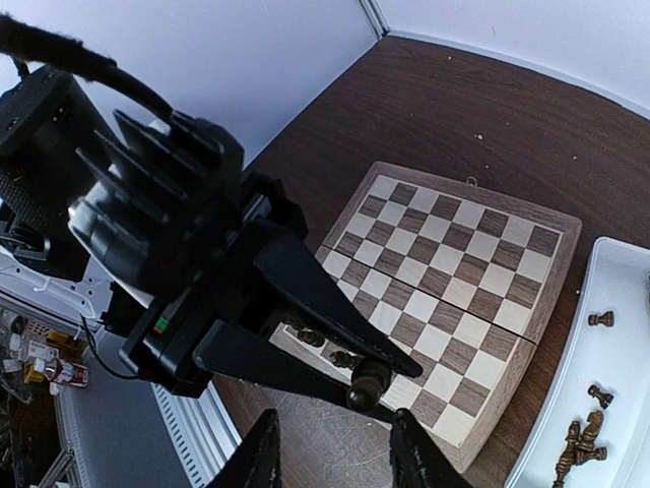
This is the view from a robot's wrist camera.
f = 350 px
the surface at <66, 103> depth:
101 mm
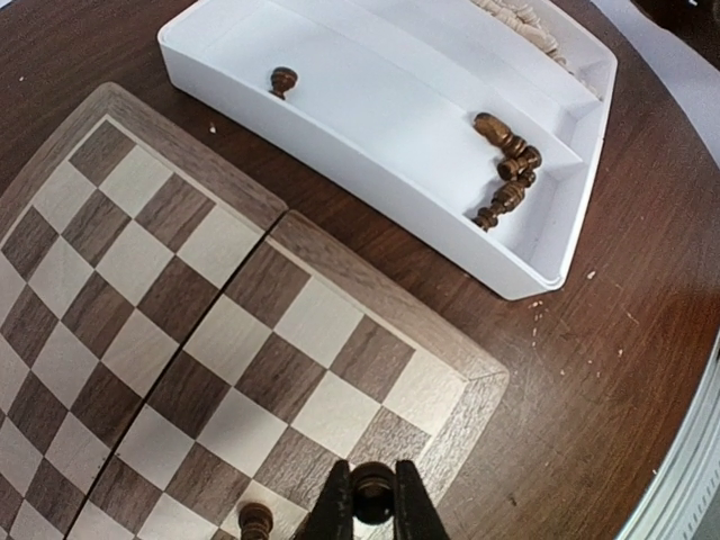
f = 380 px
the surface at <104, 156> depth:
157 mm
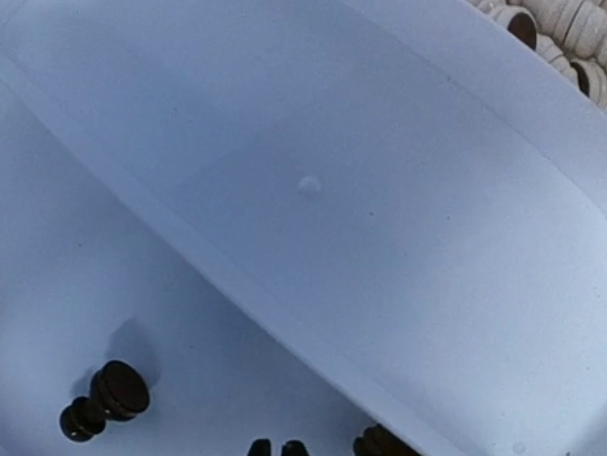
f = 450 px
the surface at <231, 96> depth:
119 mm
